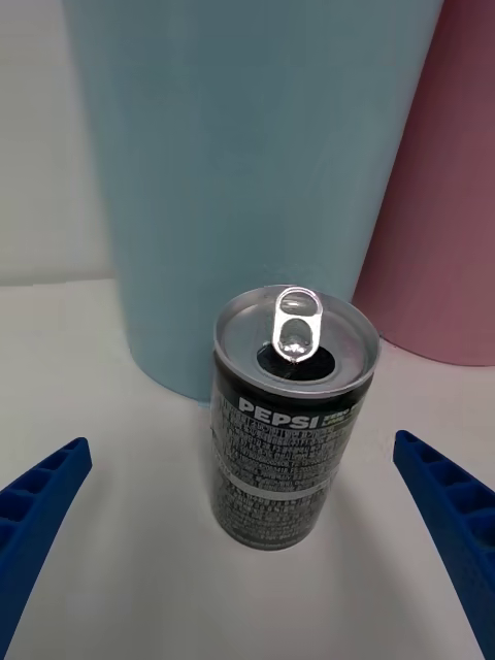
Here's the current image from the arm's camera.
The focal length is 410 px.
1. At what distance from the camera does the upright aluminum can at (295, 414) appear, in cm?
11.4
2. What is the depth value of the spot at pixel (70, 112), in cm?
25.4
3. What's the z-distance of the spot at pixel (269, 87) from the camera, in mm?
129
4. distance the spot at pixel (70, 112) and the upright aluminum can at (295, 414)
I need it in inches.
9.8
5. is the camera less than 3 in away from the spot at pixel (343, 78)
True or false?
false
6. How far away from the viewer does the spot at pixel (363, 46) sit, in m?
0.128
